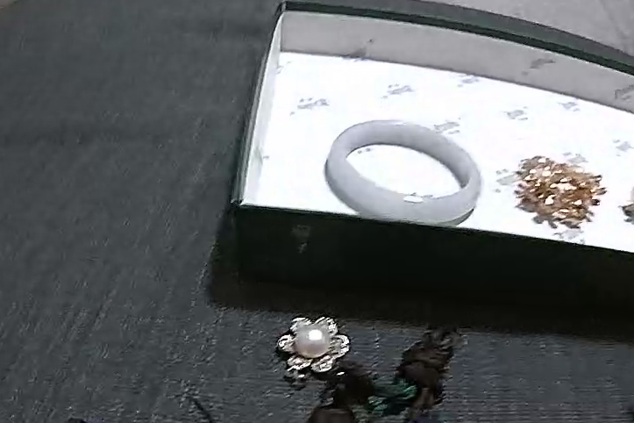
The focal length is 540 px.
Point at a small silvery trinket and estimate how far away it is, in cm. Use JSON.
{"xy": [309, 346], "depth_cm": 16.4}
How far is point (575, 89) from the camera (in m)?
0.305
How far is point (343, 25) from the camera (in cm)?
30.5
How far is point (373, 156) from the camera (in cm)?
24.1
